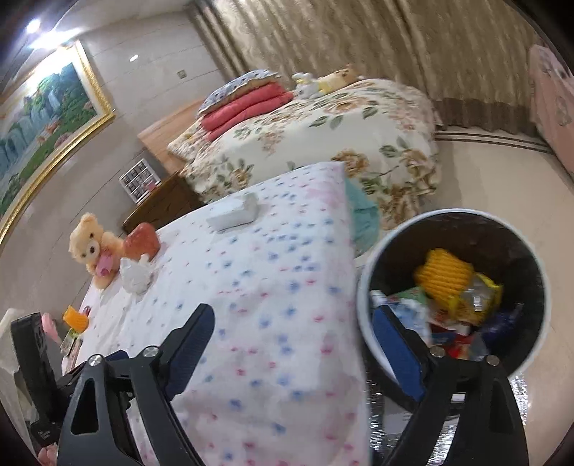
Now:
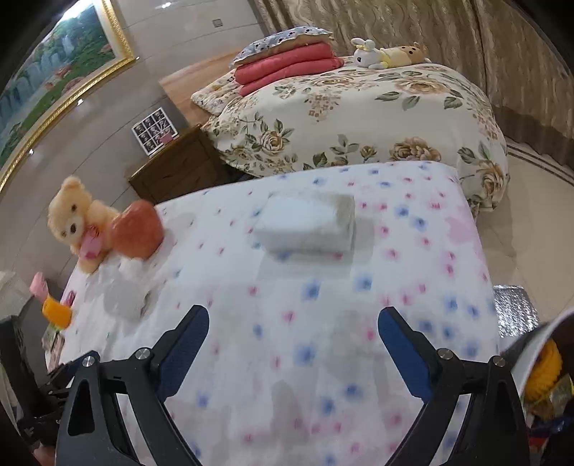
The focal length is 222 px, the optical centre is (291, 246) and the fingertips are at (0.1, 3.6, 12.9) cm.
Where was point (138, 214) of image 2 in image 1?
[143, 230]
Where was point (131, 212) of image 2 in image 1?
[138, 230]
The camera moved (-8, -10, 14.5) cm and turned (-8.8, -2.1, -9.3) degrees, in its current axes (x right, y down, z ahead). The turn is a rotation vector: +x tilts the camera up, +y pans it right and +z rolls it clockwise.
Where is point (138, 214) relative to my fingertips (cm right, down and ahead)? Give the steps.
Same point in image 1: (143, 230)
Lens distortion: too large to triangulate
Estimated depth ≈ 24.8 cm
Right of the camera ≈ -21.0 cm
Down from the camera ≈ -4.4 cm
Offset = (right, down, depth) - fingertips = (-21.0, -4.4, 24.8) - (0.1, 3.6, 12.9) = (-21.1, -8.0, 11.9) cm
Between the fingers? no
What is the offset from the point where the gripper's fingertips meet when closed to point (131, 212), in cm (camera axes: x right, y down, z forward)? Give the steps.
Same point in image 1: (138, 230)
Lens distortion: too large to triangulate
Estimated depth ≈ 24.3 cm
Right of the camera ≈ -22.1 cm
Down from the camera ≈ -4.6 cm
Offset = (right, down, depth) - fingertips = (-22.1, -4.6, 24.3) - (0.1, 3.6, 12.9) = (-22.2, -8.2, 11.4) cm
Between the fingers? no
